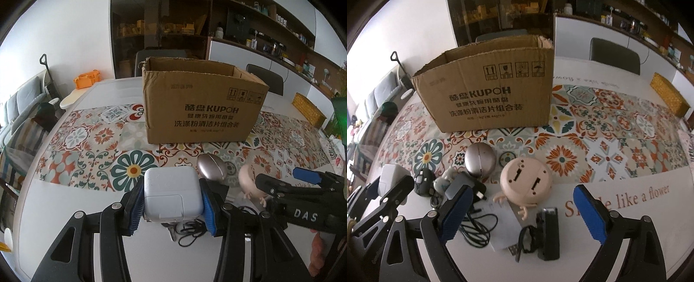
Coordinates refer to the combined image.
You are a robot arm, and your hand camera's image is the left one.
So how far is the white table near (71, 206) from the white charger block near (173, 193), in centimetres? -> That's roughly 21 centimetres.
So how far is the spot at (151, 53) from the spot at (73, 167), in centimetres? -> That's roughly 89 centimetres.
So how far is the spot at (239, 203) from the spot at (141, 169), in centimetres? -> That's roughly 18 centimetres.
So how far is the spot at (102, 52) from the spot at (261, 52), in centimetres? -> That's roughly 167 centimetres.
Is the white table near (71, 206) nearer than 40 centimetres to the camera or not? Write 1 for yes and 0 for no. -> 1
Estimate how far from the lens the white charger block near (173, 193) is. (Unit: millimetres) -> Close to 90 millimetres.
